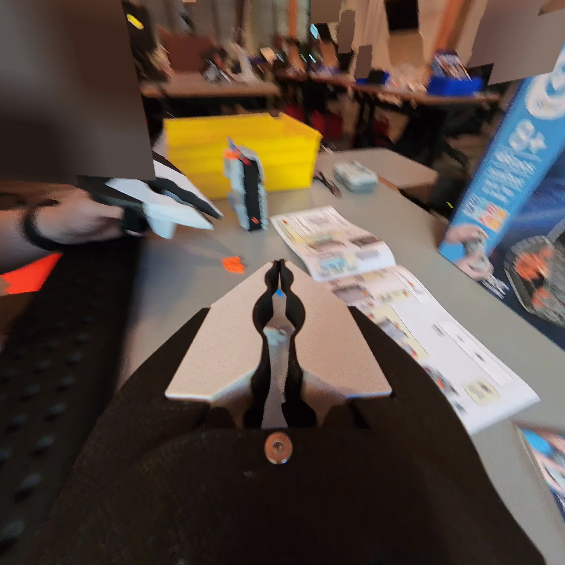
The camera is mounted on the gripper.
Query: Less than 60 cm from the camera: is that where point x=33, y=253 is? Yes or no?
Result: yes
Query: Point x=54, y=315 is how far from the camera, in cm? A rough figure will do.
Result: 24 cm
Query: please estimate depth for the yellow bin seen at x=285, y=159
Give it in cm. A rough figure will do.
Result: 46 cm
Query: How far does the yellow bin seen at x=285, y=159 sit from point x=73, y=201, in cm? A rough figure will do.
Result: 35 cm
